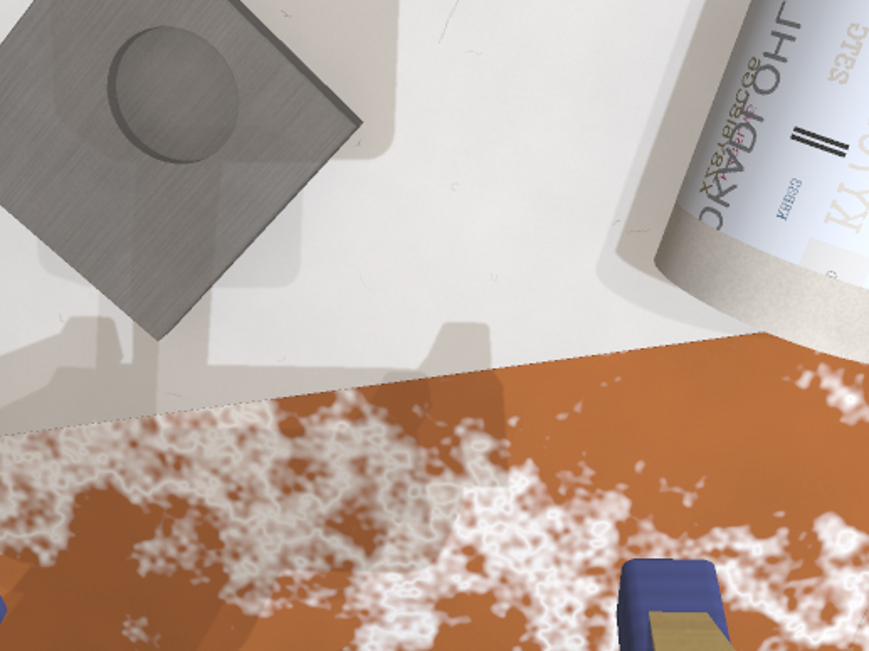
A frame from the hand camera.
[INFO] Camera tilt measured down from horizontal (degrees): 70
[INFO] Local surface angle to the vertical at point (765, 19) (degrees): 18
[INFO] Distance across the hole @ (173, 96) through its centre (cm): 3.3
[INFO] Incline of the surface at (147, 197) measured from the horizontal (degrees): 0
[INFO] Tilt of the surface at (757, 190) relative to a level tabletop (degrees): 43
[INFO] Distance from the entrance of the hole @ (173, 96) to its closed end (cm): 0.5
